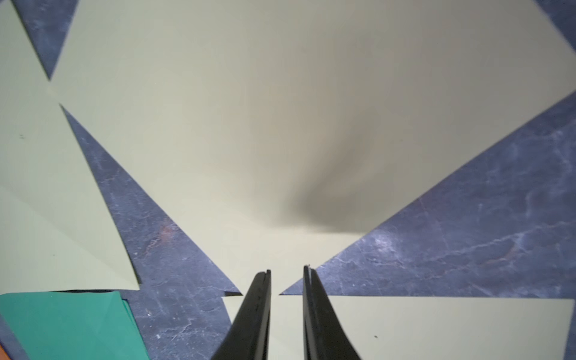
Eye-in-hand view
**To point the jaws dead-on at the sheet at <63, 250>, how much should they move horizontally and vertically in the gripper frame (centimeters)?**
The sideways and vertical offset from the gripper's axis to the sheet at <63, 250> is 18.8 cm to the left and 4.2 cm down.

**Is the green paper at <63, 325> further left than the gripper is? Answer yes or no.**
yes

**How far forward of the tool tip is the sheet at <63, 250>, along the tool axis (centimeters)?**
About 6.1 cm, forward only.

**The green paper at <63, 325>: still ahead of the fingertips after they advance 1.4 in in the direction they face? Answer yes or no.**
yes

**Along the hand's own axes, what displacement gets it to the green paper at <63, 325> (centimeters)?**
It's 22.3 cm to the left, 13.1 cm down and 5.4 cm forward in the gripper's frame.

